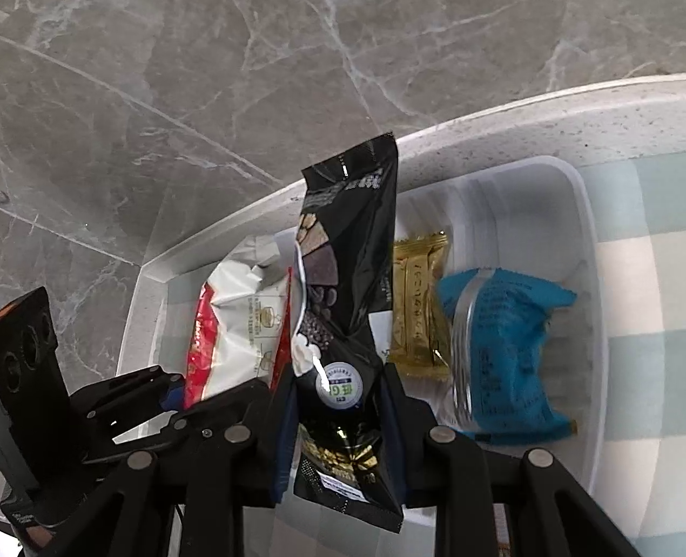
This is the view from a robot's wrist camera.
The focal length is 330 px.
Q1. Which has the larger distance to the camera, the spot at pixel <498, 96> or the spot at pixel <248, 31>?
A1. spot at pixel <498, 96>

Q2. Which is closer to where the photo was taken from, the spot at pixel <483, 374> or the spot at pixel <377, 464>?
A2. spot at pixel <377, 464>

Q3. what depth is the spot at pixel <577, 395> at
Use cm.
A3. 11.8

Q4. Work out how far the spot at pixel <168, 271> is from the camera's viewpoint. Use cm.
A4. 51.6

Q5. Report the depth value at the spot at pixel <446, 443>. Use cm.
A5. 7.2

